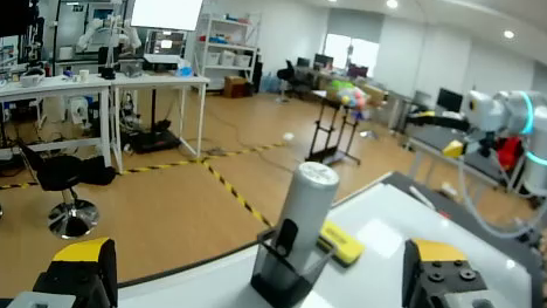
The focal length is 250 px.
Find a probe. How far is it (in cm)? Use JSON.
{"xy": [305, 206], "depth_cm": 23.7}
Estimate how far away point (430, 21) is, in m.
3.619
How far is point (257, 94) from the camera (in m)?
5.331
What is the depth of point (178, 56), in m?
2.085
